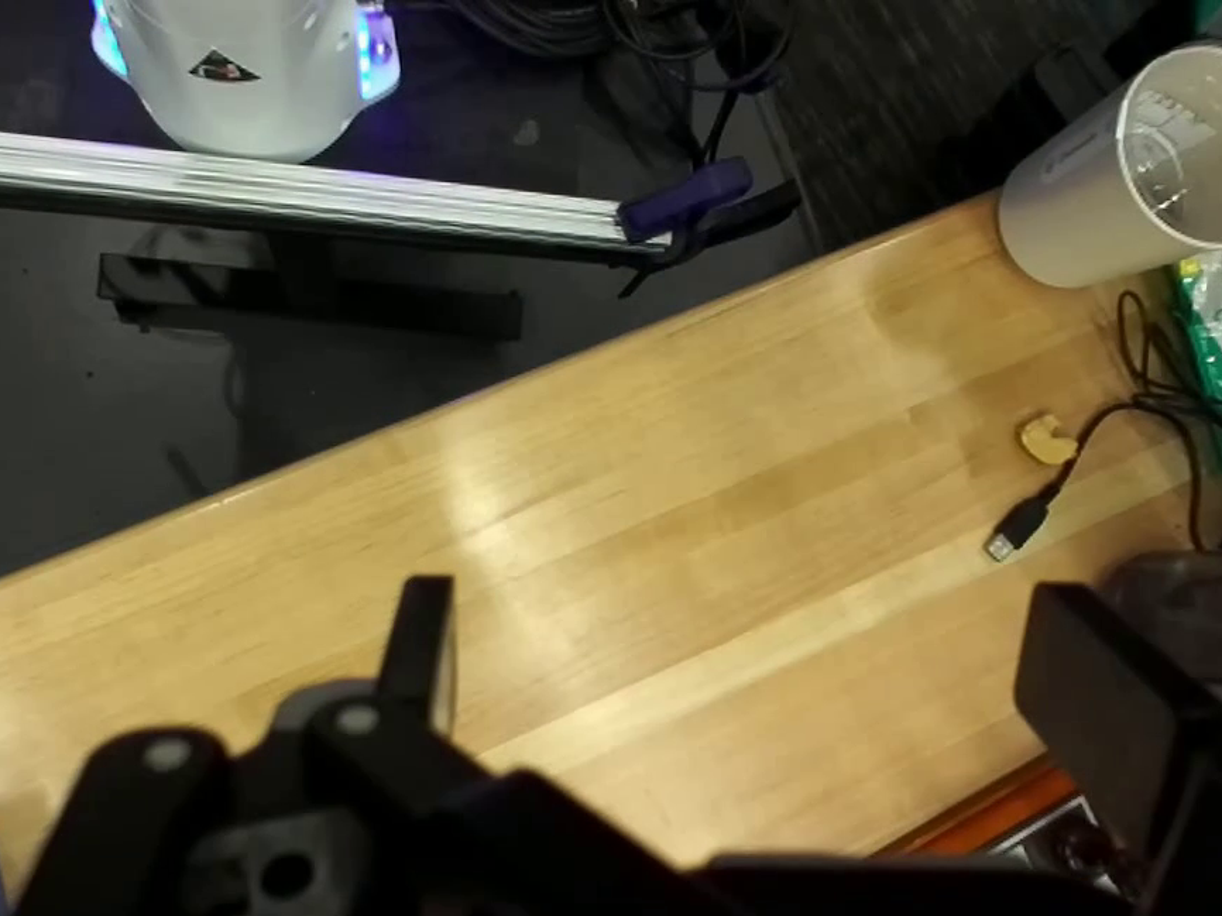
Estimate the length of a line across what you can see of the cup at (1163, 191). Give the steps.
Actual size ≈ 9.3 cm
Endpoints: (1097, 105), (1207, 249)
Apparent size = sqrt((1207 - 1097)^2 + (249 - 105)^2) = 181 px
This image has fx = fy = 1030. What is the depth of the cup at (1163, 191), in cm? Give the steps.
Depth = focal length * actual size / apparent size = 1030 * 9.3 / 181 = 52.9 cm
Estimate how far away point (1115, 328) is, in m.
0.61
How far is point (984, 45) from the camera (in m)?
1.78
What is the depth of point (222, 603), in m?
0.53
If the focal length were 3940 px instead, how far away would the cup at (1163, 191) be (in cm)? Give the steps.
Depth = focal length * actual size / apparent size = 3940 * 9.3 / 181 = 202.4 cm
